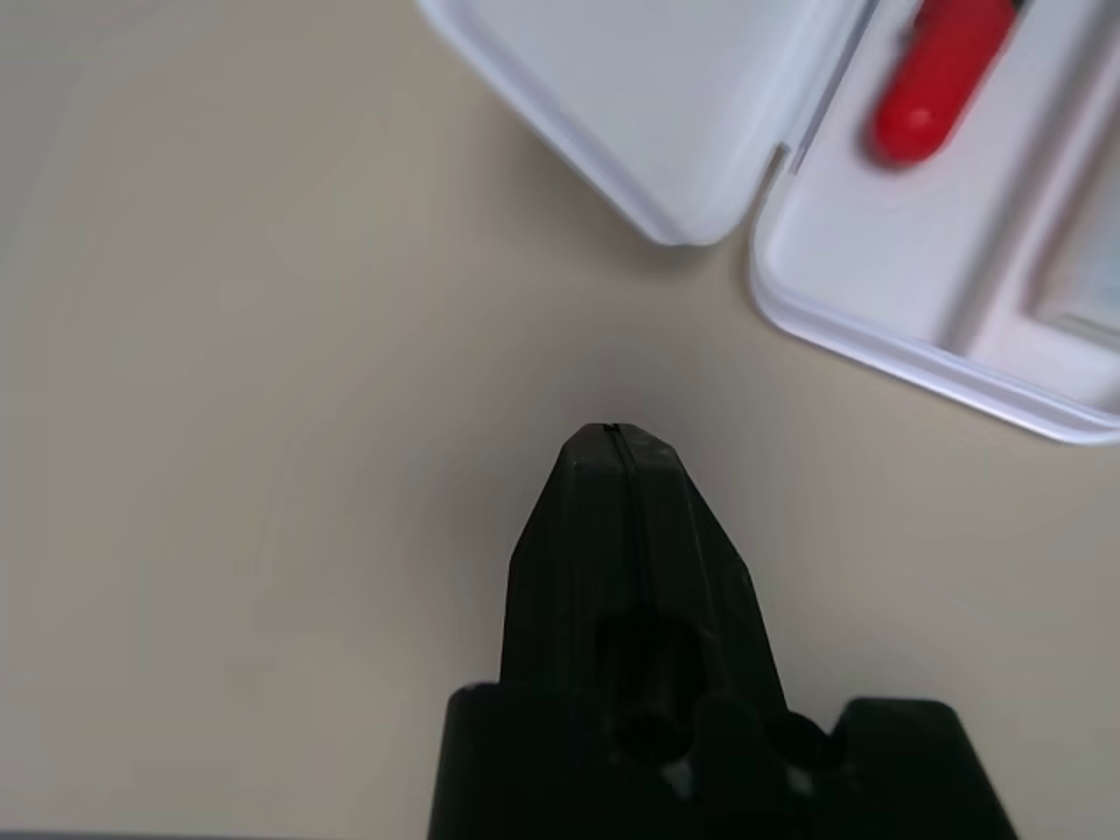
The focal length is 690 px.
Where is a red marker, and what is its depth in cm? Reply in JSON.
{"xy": [958, 34], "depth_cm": 13.8}
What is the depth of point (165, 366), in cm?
18.7
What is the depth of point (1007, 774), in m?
0.13
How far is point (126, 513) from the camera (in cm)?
18.5
